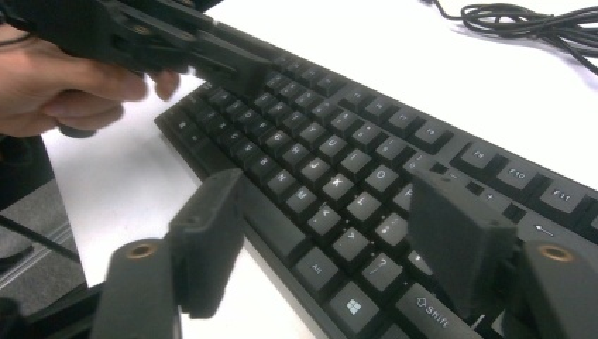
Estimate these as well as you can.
What's the spatial distance between the point at x=377, y=192 and the point at x=291, y=151?
A. 10.7 cm
B. 6.1 cm
B
What's the spatial distance between the point at x=581, y=171 and the point at x=398, y=298?
A. 25.2 cm
B. 50.8 cm
C. 12.5 cm
C
What's the spatial distance between the point at x=569, y=58 and the point at x=444, y=28?
A. 17.8 cm
B. 9.4 cm
B
Determine whether the point at x=504, y=31 or the point at x=398, y=298 is closer to the camera.
A. the point at x=398, y=298
B. the point at x=504, y=31
A
